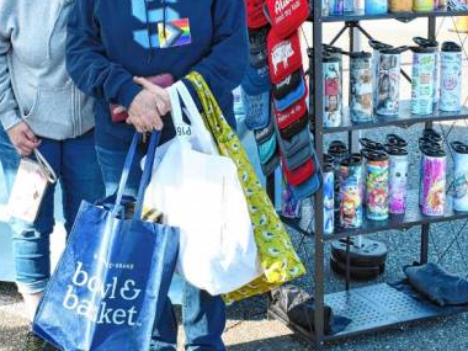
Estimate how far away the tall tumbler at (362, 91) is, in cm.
303.3
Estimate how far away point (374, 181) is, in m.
3.100
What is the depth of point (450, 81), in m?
3.117
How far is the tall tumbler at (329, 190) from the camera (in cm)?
302.3
